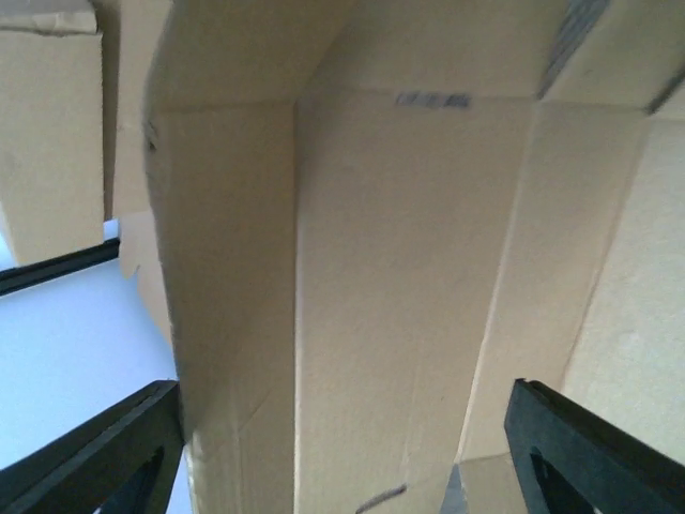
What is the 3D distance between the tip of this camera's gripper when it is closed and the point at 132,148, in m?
0.282

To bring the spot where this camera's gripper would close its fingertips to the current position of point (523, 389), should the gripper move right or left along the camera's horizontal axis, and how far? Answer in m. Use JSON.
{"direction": "right", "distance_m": 0.038}

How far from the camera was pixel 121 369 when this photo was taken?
0.694 meters

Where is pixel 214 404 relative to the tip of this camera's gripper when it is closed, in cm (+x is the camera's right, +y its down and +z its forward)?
(-3.2, 0.1, 0.5)

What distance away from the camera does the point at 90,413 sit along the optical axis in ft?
2.101

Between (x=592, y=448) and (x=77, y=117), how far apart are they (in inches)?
11.27

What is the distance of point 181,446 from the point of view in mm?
97

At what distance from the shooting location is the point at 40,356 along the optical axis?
2.158 feet

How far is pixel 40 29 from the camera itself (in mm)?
197

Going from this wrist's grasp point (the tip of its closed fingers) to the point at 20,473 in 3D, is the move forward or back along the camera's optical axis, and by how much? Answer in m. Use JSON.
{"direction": "back", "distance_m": 0.039}

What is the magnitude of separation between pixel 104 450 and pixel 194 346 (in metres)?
0.027

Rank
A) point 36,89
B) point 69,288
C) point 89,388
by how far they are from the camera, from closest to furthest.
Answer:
point 36,89 → point 89,388 → point 69,288

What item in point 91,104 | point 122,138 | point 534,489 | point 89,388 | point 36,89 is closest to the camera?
point 534,489

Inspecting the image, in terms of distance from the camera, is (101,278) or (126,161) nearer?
(126,161)

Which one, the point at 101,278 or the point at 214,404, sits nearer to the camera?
the point at 214,404

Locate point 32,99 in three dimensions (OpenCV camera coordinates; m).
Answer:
(-0.162, -0.083, 0.218)

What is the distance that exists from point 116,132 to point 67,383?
1.780 feet

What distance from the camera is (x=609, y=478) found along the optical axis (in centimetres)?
6.2

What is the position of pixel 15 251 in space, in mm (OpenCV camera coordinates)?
(-234, -4, 298)

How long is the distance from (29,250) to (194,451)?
28.9cm

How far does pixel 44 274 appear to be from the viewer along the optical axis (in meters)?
0.718

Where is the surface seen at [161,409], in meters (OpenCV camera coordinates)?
(-0.036, 0.031, 0.084)

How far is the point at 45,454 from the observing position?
0.061 meters

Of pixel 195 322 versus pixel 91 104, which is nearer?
pixel 195 322

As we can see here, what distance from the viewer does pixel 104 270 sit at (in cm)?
78.1

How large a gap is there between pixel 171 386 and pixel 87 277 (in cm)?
79.6

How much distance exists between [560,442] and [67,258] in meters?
0.854
